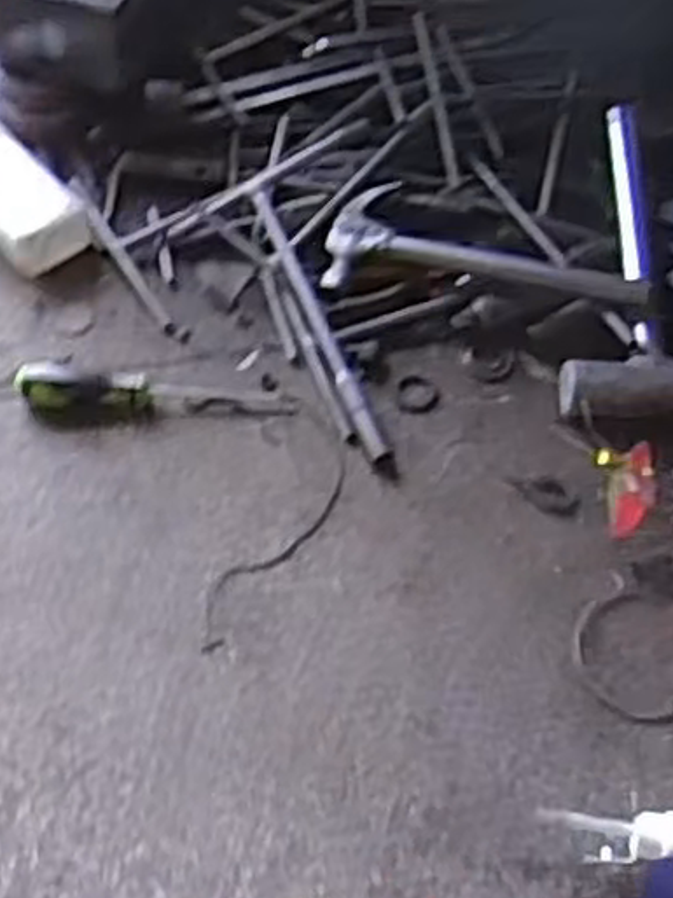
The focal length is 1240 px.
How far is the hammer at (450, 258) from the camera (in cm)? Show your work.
Edges: (328, 260), (650, 284)
True size parallel to the image plane ≈ 29.5 cm
Size in the image = √((650 - 328)² + (284 - 260)²) = 323 px
Distance from the camera = focal length · true size / size in the image = 1240 · 29.5 / 323 = 113.3 cm
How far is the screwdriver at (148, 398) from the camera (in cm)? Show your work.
Edges: (18, 396), (289, 396)
True size parallel to the image plane ≈ 22.8 cm
Size in the image = 289 - 18 = 271 px
Distance from the camera = focal length · true size / size in the image = 1240 · 22.8 / 271 = 104.3 cm
